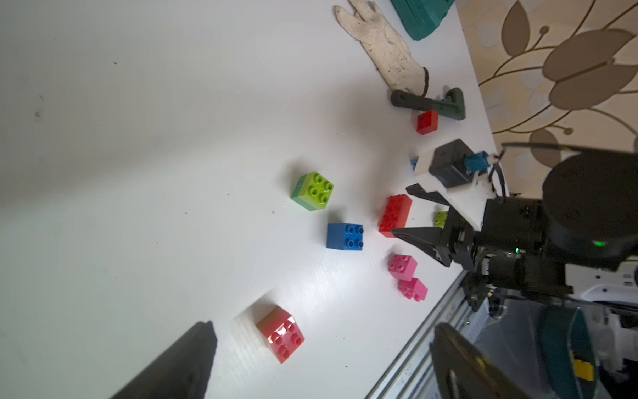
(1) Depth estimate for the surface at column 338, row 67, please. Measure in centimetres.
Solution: 36.4 cm, roughly.
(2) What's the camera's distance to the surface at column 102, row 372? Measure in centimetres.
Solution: It's about 19.8 cm away.
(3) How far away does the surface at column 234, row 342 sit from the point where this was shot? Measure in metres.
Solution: Somewhere near 0.252 m.
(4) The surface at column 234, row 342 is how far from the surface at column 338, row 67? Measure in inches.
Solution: Straight line: 14.5 in.
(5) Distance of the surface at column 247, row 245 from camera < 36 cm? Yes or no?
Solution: Yes.
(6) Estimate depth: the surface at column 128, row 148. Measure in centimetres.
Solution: The depth is 22.1 cm.
